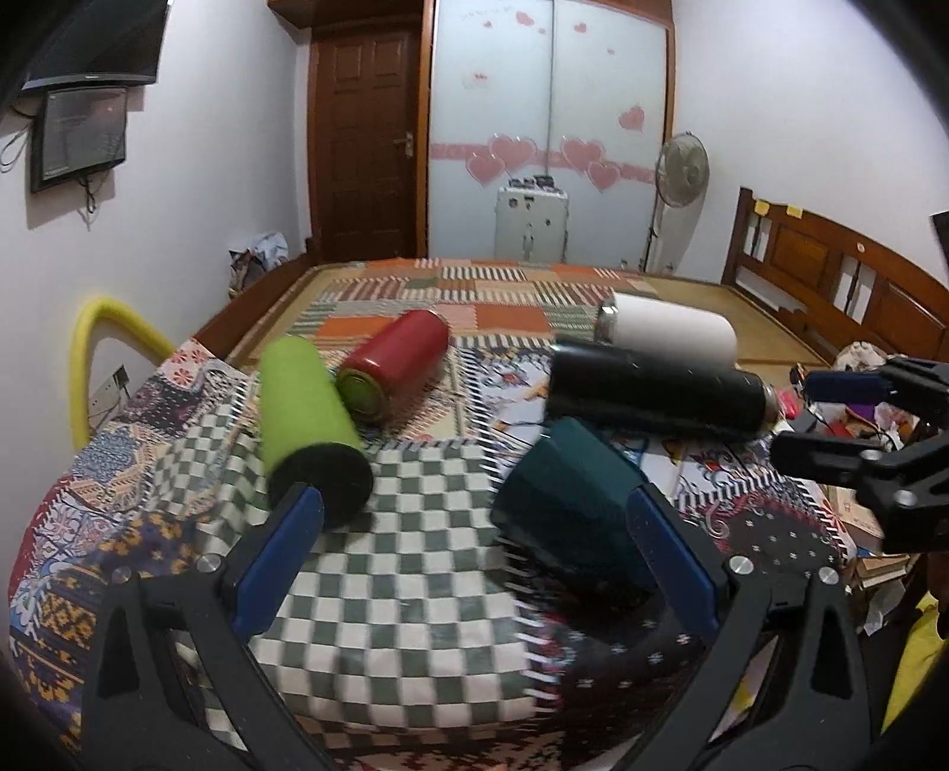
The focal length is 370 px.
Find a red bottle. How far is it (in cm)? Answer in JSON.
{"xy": [393, 365], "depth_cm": 26.4}
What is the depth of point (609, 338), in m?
0.303
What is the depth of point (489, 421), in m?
0.289
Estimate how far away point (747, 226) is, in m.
1.251
